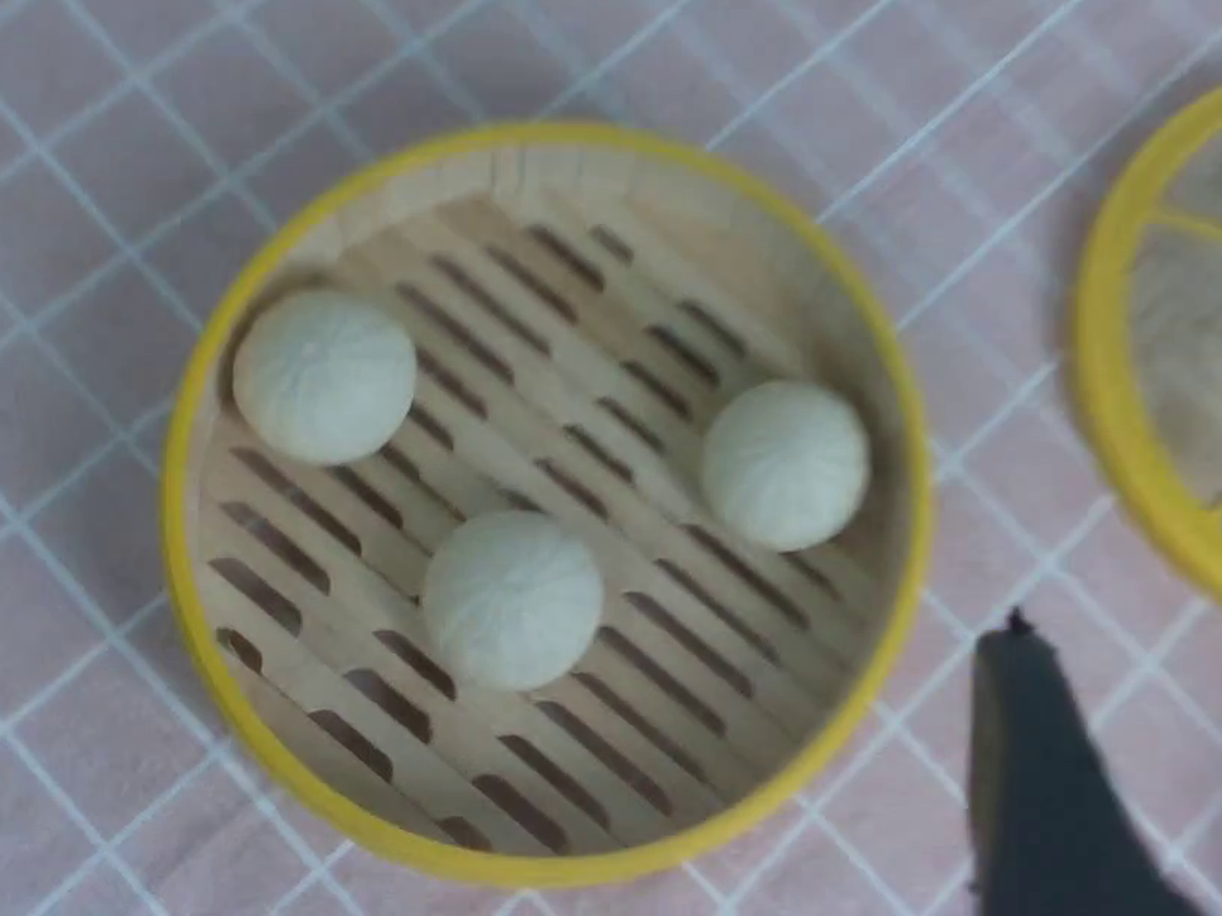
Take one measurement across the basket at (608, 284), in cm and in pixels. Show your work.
Real size ≈ 21.2 cm
Edge pixels: (164, 504), (927, 504)
Apparent size = 927 - 164 = 763 px
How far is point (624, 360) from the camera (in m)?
0.43
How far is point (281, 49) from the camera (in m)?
0.47
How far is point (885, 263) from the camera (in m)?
0.48
